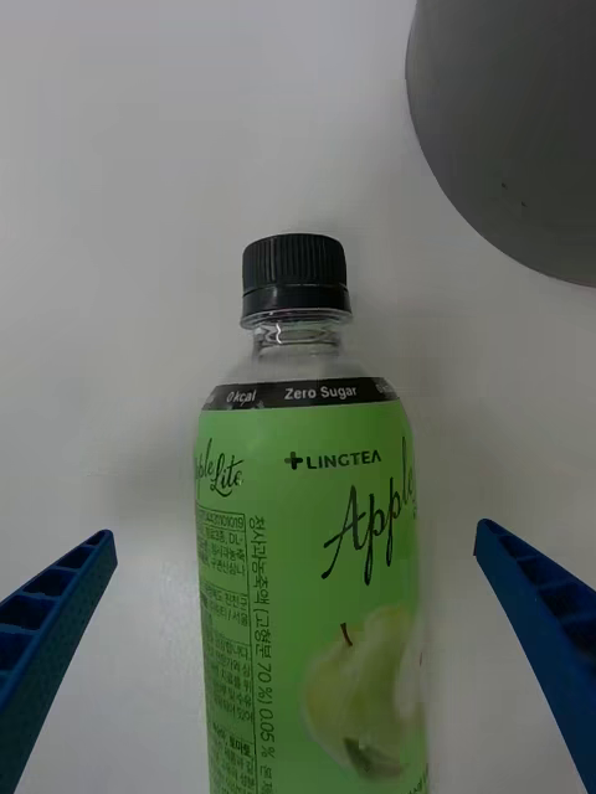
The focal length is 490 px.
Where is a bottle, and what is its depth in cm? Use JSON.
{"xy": [312, 558], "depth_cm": 11.3}
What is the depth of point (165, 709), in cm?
17.6
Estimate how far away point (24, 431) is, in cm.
17.7
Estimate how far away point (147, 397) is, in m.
0.177
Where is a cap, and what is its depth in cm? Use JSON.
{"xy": [293, 276], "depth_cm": 13.1}
